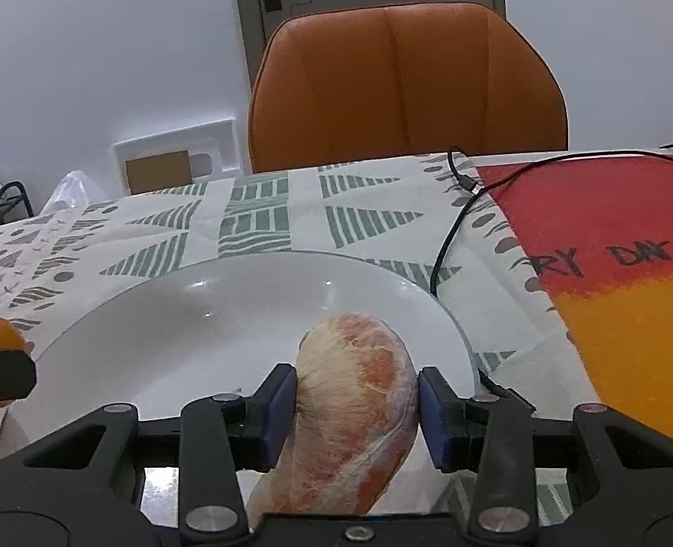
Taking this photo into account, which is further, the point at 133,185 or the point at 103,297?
the point at 133,185

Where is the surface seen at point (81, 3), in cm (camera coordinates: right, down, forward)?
(-90.8, -93.4, 139.2)

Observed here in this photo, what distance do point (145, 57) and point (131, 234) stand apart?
1393 millimetres

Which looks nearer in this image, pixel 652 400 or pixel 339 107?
pixel 652 400

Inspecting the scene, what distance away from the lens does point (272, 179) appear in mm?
493

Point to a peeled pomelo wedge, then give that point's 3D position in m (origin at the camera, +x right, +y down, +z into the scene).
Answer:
(356,415), at (0.005, 0.035, 0.119)

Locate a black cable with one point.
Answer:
[451, 231]

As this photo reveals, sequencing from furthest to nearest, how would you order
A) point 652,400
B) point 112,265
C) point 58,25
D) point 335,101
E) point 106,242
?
point 58,25 → point 335,101 → point 106,242 → point 112,265 → point 652,400

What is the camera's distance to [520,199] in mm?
400

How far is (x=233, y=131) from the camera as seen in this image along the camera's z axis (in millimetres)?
1645

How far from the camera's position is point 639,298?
0.866 ft

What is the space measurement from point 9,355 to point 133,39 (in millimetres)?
1675

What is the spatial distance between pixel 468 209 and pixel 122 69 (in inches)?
62.69

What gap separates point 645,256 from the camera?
0.300 m

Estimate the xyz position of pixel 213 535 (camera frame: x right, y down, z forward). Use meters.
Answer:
(-0.015, 0.033, 0.055)

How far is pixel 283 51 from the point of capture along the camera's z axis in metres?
0.671

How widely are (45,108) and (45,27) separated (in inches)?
12.18

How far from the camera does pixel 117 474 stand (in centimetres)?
6.9

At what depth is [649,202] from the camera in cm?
36.6
